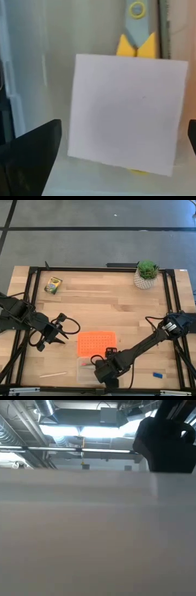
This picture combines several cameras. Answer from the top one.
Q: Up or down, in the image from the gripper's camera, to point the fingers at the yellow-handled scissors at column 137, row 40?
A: up
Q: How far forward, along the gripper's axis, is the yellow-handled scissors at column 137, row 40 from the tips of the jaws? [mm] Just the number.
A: 37
